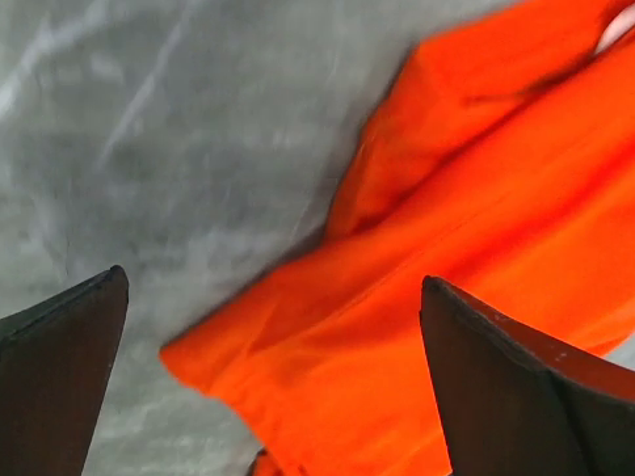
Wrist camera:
what's the real distance the surface at x=108, y=198 to the surface at x=257, y=113
(Unit: inches) No need to be exact. Spell it out. two inches
the depth at the surface at x=507, y=168 in inches? No need to be exact. Spell it out. eight inches
Of the surface at x=257, y=113 and the surface at x=378, y=247, which is a longer way from the camera? the surface at x=378, y=247
